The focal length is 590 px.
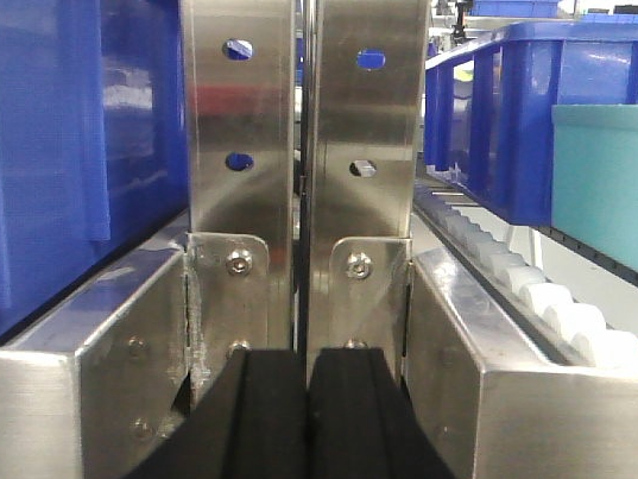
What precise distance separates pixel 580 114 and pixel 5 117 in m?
0.405

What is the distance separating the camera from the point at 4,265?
8.25 inches

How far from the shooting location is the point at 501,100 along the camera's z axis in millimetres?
547

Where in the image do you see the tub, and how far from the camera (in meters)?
[36,139], 0.236 meters

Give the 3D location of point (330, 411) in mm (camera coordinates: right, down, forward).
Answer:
(2, 24, 85)

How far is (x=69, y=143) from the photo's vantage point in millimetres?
274

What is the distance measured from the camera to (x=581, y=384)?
0.510ft

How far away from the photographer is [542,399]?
0.155 m

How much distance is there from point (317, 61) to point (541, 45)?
1.043 ft

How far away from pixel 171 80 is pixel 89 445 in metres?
0.361

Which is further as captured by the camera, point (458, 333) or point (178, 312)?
point (178, 312)

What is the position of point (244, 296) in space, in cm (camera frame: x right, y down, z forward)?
(-3.5, 2.7, 27.3)

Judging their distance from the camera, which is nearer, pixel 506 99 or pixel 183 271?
pixel 183 271

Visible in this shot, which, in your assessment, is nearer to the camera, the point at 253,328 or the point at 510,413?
the point at 510,413

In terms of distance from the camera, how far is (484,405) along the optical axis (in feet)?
0.505

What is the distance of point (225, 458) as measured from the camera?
0.075 m

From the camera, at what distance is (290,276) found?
0.273 meters
